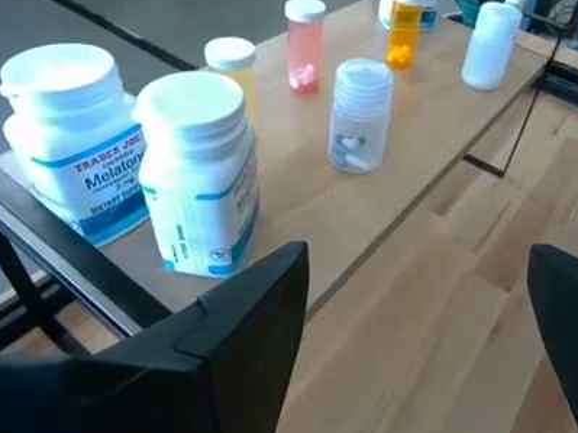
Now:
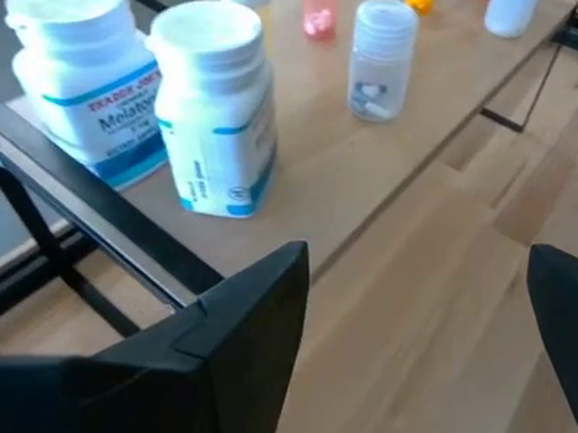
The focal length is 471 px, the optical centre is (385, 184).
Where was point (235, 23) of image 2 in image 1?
[218, 96]
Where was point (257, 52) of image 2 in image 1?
[239, 121]
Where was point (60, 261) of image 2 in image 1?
[41, 309]
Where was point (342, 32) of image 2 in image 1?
[325, 86]
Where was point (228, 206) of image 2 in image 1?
[209, 266]
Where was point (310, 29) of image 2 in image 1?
[294, 83]
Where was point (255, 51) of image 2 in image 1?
[237, 120]
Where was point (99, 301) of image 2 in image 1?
[77, 352]
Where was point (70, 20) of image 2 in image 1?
[60, 89]
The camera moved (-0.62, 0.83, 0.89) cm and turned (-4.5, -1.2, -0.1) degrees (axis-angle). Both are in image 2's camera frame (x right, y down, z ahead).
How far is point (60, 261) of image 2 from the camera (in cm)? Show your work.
In image 1: (41, 309)
Lens distortion: small
Corrected for the turn = (41, 309) rotated by (4.5, 1.2, 0.1) degrees = (61, 268)
Parallax in y = 268 - 261 = 7 px, too small to triangulate
Depth: about 33.7 cm
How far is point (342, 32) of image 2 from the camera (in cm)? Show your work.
In image 1: (325, 86)
Lens distortion: small
Corrected for the turn = (325, 86) rotated by (4.5, 1.2, 0.1) degrees = (334, 47)
Parallax in y = 47 - 32 = 15 px
Pixels from centre = 47 - 184 = -137 px
Depth = (focal length * move down - pixels from centre * move ahead) / parallax = (471 * 0.83 - (-137) * 0.89) / 15 = (390.93 - (-121.93)) / 15 = 512.86 / 15 = 34.2 cm
